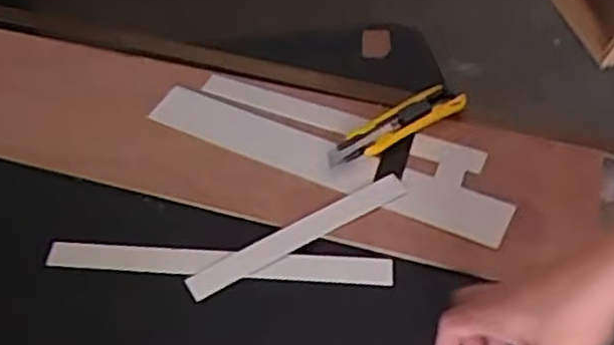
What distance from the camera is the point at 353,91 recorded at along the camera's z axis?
76.4 cm

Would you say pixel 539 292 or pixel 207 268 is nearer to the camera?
pixel 539 292

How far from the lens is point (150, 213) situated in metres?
0.670

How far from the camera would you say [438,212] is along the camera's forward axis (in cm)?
65.6

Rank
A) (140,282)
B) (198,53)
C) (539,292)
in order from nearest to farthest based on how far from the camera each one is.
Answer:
(539,292)
(140,282)
(198,53)

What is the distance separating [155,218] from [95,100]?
0.160m

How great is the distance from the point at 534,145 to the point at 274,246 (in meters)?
0.271

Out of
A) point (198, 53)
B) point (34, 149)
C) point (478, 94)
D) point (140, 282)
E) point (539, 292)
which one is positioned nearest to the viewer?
point (539, 292)

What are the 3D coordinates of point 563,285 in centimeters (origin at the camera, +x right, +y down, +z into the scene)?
(15.4, 6.8, 45.0)

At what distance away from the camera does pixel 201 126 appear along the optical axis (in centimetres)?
72.6

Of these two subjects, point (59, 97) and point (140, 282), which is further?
point (59, 97)

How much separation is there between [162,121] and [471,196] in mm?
307

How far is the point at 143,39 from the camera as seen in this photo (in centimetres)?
83.2

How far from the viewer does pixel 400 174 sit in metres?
0.682

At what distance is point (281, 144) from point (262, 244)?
0.383 feet

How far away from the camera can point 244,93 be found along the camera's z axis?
0.760 metres

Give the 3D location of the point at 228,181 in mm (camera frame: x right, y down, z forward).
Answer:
(-73, 8, 683)

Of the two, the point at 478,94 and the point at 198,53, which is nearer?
the point at 198,53

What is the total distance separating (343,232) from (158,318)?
174 mm

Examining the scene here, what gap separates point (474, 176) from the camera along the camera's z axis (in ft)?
2.254

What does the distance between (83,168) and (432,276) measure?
0.339 m

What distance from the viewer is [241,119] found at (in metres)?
0.732

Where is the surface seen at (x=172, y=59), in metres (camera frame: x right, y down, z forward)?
(-0.148, -0.124, 0.806)
